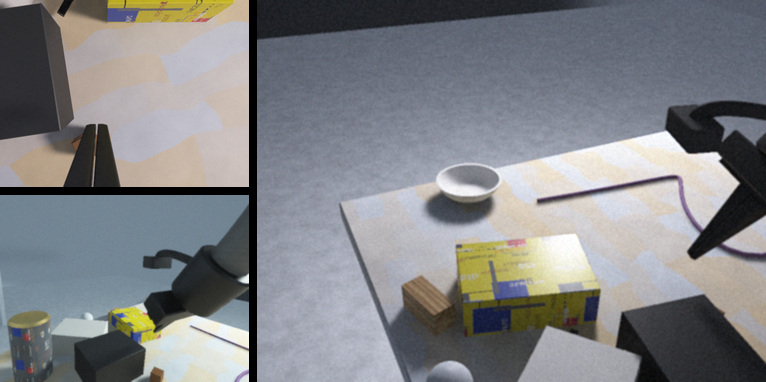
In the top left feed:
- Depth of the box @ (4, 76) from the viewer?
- 144 mm
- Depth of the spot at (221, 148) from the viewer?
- 224 mm
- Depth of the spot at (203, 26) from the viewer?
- 219 mm
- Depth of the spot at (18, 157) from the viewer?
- 207 mm
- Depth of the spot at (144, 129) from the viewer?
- 217 mm
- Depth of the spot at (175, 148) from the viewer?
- 220 mm
